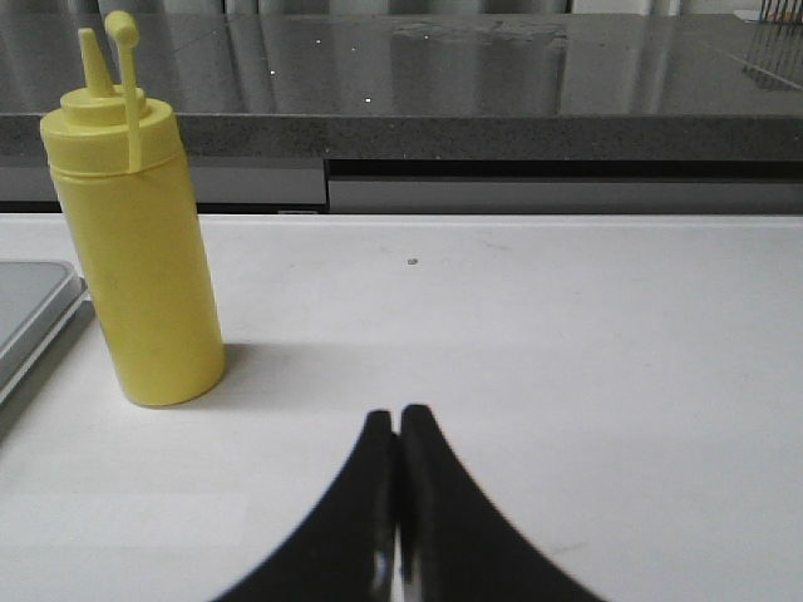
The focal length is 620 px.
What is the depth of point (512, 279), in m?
0.48
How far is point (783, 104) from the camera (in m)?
0.55
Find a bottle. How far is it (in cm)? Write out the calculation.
Position in the image: (136, 238)
Edge pixels: (83, 29), (180, 403)
Size in pixels = sqrt((180 - 83)^2 + (403 - 29)^2) = 386 px
Real size: about 20.1 cm
Distance from the camera = focal length * real size / size in pixels = 620 * 20.1 / 386 = 32.3 cm
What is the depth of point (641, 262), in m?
0.50
